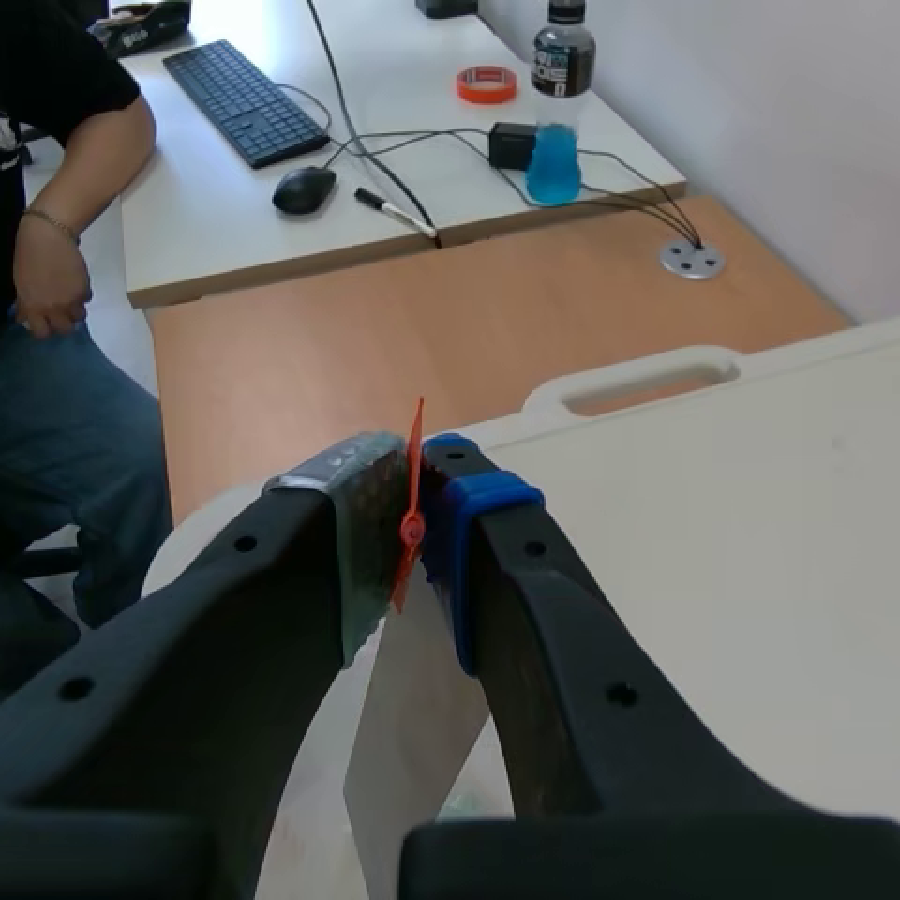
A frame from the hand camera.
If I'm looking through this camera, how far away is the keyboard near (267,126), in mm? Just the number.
990
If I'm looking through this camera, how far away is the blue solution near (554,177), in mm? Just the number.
875
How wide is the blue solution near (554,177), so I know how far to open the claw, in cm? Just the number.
5.6
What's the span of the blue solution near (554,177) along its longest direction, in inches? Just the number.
3.5
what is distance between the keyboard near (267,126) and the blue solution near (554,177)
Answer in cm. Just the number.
41.1
